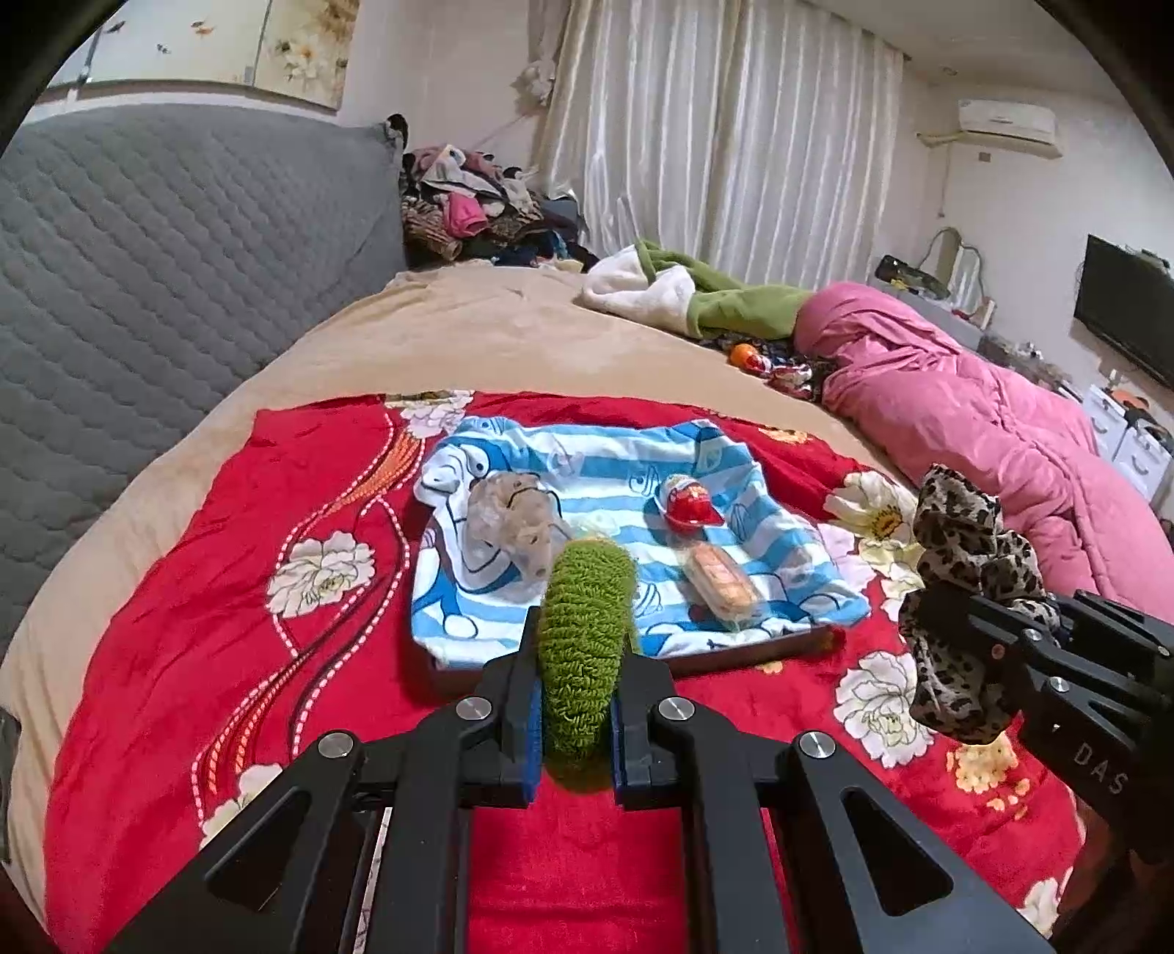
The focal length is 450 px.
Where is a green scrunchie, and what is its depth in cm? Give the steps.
Location: (585, 624)
Edges: (538, 649), (622, 652)
Apparent size = √((622 - 538)² + (652 - 649)²) = 84 px
Physical size ≈ 1.7 cm
Depth = focal length × physical size / apparent size = 450 × 1.7 / 84 = 9.1 cm
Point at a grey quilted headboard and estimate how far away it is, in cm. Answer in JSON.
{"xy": [246, 227], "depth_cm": 56.8}
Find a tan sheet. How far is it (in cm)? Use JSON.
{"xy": [478, 326], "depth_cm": 86.7}
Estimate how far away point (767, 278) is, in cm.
237.7
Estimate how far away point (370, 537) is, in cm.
35.8
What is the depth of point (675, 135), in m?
1.81
